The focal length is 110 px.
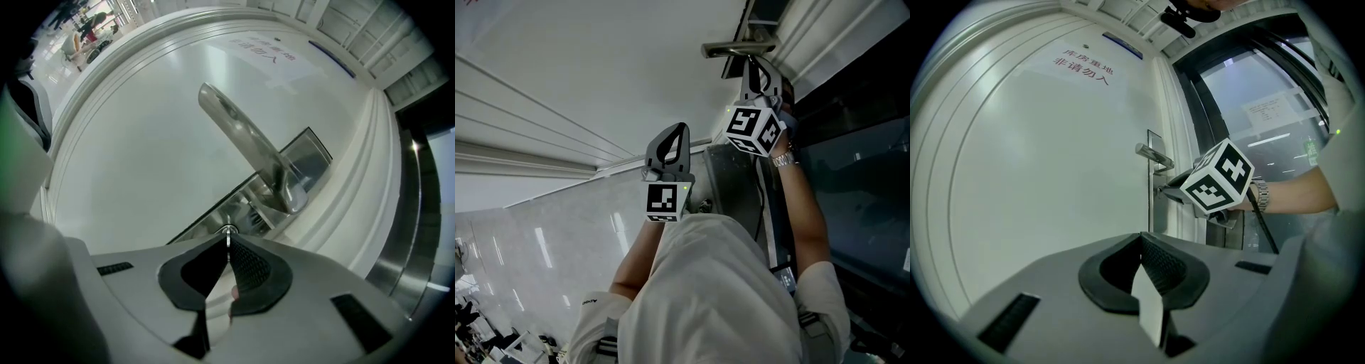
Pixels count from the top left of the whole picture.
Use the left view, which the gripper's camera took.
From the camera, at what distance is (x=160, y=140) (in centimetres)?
14.3

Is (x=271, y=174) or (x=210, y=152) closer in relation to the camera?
(x=271, y=174)

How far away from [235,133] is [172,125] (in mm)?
125

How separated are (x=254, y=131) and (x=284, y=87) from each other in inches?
7.45

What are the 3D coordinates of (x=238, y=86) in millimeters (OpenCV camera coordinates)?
(18, -167, 152)

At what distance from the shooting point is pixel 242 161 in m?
0.138

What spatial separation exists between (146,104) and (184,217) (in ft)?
0.728

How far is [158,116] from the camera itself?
0.147 metres

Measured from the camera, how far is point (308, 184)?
12.9 centimetres

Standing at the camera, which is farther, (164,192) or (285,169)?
(164,192)

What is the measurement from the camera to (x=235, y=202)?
12.5 cm

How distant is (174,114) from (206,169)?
11.2 centimetres

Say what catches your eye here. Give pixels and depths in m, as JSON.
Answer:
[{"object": "door", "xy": [135, 149], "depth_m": 0.142}]

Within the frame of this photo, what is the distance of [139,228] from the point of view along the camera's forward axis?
0.129m

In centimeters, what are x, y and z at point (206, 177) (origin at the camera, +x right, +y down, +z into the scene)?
(-2.8, -0.5, 13.6)

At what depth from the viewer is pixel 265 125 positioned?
5.66 inches

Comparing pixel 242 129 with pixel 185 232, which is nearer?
pixel 242 129

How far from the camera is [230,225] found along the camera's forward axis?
0.120 m
